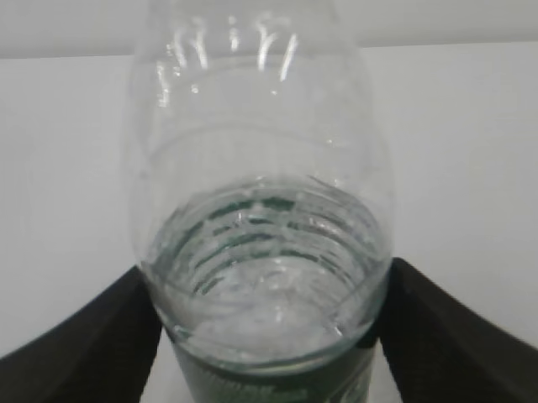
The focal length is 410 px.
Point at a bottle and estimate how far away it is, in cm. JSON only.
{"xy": [206, 107], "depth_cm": 34.3}
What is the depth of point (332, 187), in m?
0.254
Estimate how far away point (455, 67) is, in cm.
36.0
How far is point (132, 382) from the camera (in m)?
0.092
